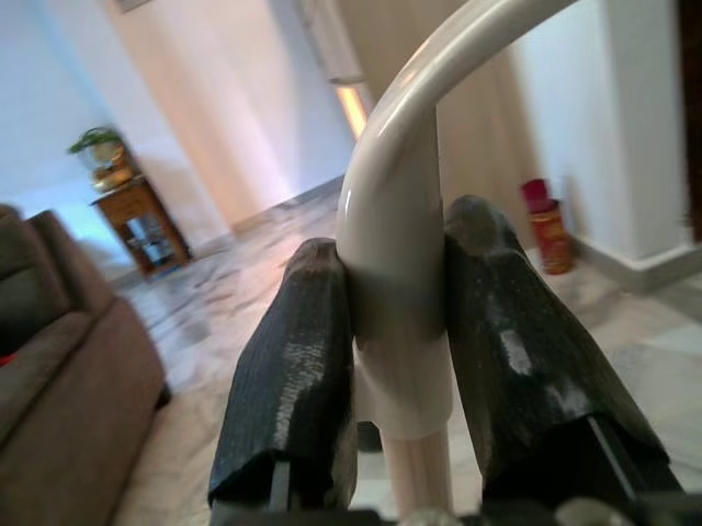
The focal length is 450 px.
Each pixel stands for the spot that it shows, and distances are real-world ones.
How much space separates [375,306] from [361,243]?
1.4cm

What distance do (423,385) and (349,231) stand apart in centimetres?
4.1

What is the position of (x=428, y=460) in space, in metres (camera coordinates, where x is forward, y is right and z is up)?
(0.113, 0.020, -0.052)

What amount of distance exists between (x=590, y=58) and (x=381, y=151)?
3.838 ft

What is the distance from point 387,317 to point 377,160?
32mm

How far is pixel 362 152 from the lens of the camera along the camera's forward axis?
0.071m

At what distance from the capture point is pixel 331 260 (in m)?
0.080

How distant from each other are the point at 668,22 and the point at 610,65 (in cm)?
12.6

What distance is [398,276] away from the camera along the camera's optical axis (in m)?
0.081

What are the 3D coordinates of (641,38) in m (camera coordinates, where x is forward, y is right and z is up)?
(0.933, 0.608, 0.456)

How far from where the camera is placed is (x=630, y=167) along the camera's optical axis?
103.7 cm

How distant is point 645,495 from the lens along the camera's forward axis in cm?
8.7

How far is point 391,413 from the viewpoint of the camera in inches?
4.09

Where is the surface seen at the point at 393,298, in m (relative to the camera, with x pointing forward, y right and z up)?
(0.083, 0.008, -0.008)

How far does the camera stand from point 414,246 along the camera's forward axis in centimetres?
7.8

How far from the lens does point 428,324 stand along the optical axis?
88 millimetres

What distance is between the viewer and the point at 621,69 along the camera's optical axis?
952 mm
